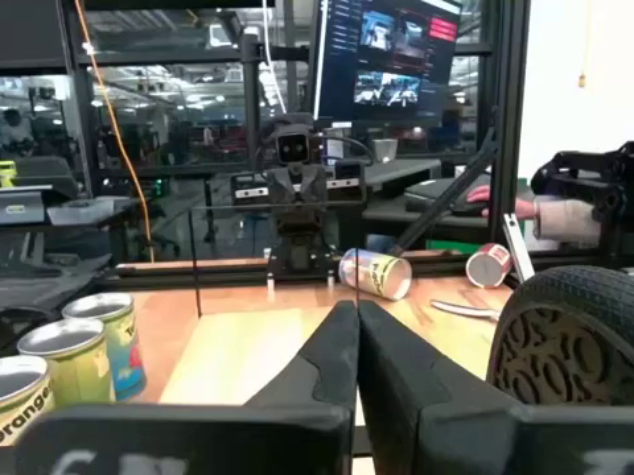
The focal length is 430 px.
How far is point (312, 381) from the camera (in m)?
0.065
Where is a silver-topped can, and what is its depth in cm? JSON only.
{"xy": [107, 308], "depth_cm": 44.1}
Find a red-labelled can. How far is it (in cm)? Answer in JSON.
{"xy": [489, 263], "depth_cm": 70.7}
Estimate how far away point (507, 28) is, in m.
0.692
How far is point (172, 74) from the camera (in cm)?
351.6
